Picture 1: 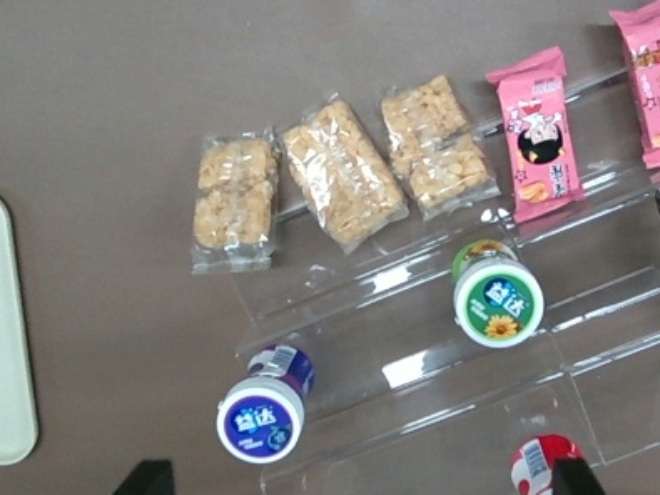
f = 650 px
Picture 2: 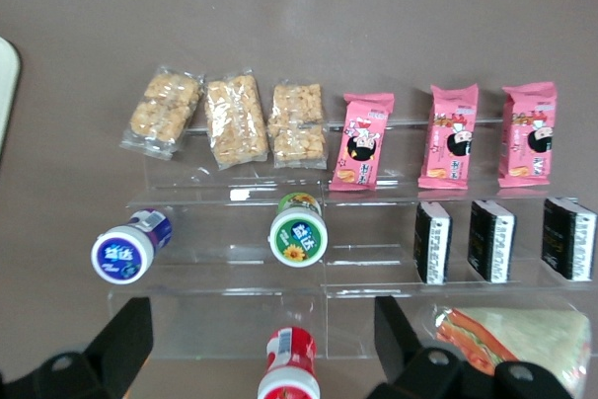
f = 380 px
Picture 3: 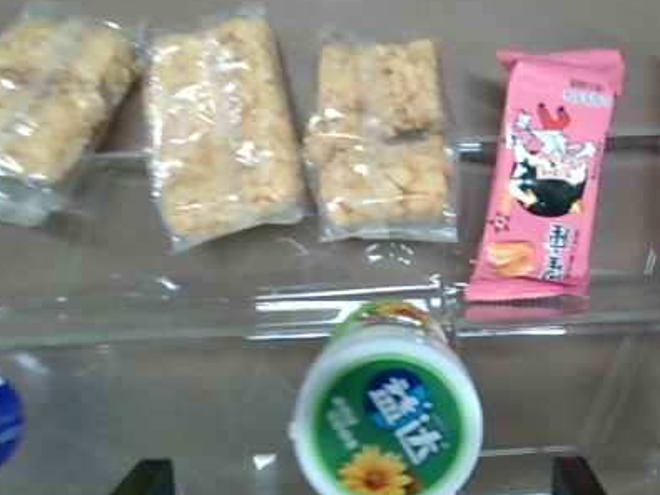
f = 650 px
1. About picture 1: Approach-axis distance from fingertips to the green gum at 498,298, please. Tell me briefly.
Around 249 mm forward.
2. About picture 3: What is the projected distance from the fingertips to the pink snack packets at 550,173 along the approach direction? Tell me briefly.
Looks like 141 mm.
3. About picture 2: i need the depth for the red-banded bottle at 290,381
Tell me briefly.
It's about 320 mm away.
